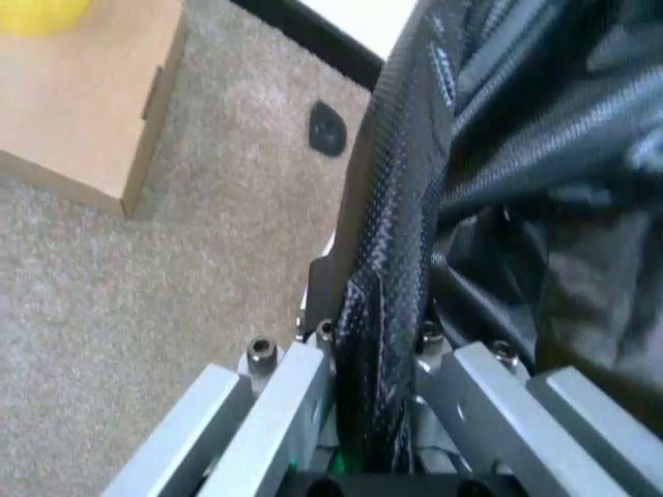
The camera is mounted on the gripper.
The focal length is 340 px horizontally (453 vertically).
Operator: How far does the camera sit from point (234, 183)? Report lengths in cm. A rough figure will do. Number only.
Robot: 42
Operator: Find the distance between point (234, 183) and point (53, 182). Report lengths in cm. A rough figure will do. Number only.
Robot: 18
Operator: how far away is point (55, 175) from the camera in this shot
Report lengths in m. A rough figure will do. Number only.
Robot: 0.30
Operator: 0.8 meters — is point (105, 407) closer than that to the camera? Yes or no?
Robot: Yes
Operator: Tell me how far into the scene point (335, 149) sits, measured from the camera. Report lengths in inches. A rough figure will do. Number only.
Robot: 19
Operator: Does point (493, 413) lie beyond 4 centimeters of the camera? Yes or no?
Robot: Yes
